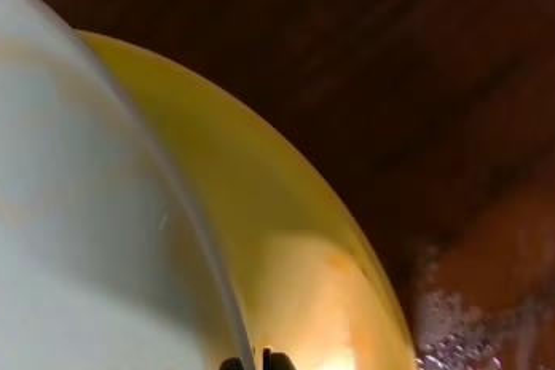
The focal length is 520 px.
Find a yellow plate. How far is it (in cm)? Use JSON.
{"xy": [322, 314], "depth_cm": 12.5}
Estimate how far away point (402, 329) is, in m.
0.12
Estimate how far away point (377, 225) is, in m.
0.12
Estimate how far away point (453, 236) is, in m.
0.12
